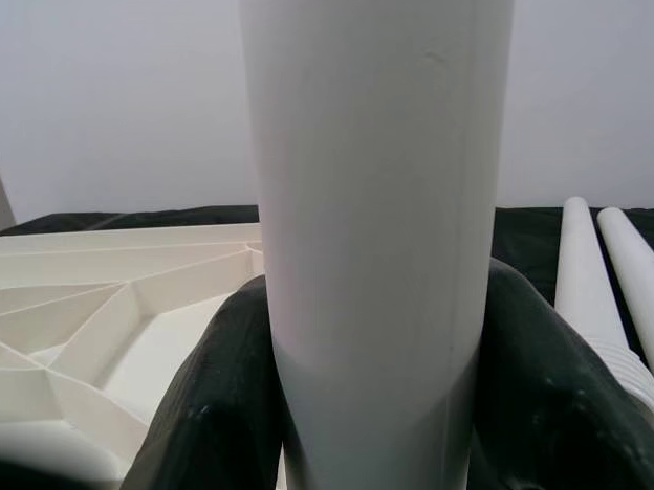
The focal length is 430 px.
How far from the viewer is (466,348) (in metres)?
0.06

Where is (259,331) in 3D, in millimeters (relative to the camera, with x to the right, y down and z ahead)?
(-11, 14, 67)

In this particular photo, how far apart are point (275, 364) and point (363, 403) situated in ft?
0.05

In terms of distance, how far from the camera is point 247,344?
63 millimetres

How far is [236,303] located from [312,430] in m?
0.02

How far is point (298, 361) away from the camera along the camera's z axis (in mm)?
63

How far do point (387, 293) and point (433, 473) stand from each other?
0.113 ft

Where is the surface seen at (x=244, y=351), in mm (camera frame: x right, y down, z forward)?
(-12, 16, 62)

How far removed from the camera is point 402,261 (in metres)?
0.06

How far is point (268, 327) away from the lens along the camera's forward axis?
68mm

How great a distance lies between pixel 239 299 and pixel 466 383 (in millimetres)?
40

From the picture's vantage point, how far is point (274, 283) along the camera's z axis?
63 millimetres

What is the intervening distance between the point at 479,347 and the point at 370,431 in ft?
0.07

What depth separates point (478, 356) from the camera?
0.07 meters

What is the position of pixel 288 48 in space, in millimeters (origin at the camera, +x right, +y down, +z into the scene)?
(-5, -25, 54)

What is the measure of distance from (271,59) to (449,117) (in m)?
0.02

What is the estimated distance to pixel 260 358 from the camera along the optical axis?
6.3 centimetres

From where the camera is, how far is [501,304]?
0.217ft
